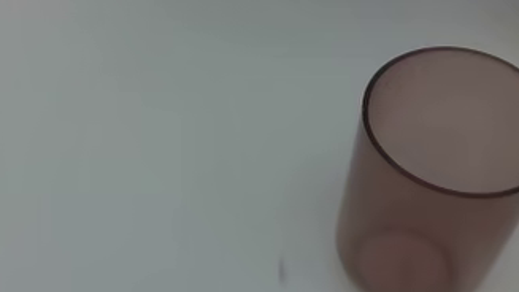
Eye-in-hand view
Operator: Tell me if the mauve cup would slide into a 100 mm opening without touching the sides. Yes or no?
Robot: yes
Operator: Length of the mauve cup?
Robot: 106 mm
